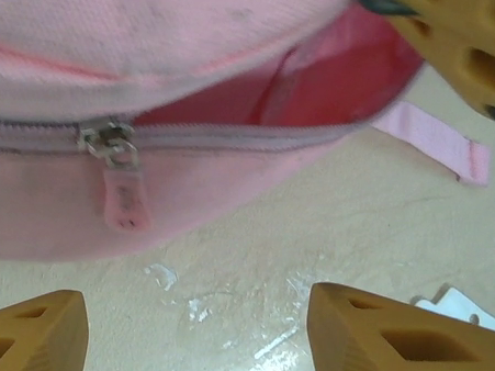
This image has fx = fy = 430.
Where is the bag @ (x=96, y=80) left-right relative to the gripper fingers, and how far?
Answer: 0.7 inches left
